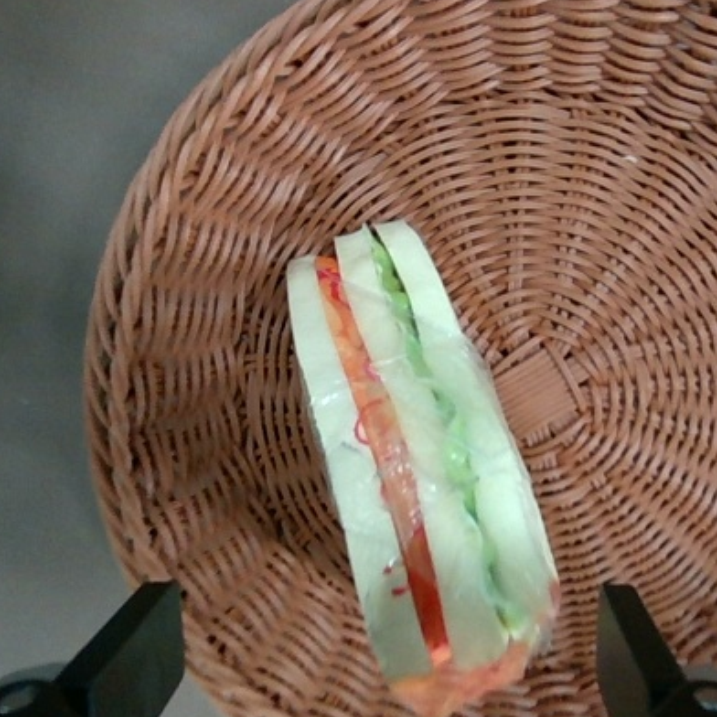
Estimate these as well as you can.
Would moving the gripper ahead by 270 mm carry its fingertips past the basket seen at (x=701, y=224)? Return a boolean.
true
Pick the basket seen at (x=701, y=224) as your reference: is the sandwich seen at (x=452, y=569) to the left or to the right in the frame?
left
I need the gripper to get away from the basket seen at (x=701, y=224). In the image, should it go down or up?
down
